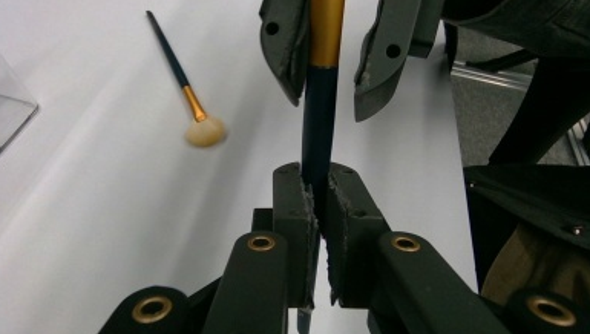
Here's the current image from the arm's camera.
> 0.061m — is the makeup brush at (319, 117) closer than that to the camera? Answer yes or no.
no
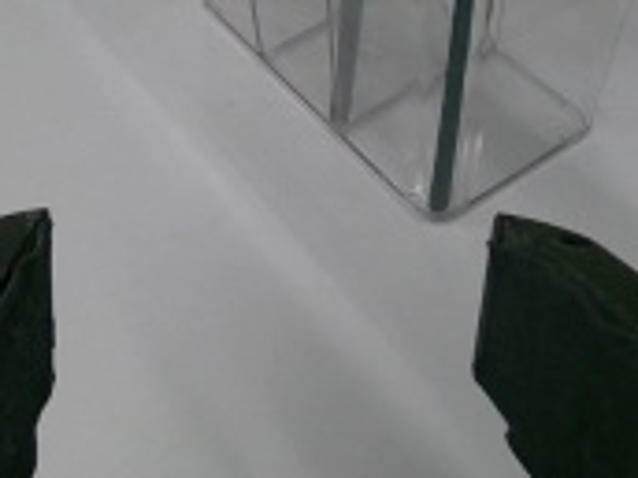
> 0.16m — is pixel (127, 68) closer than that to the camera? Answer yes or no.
no
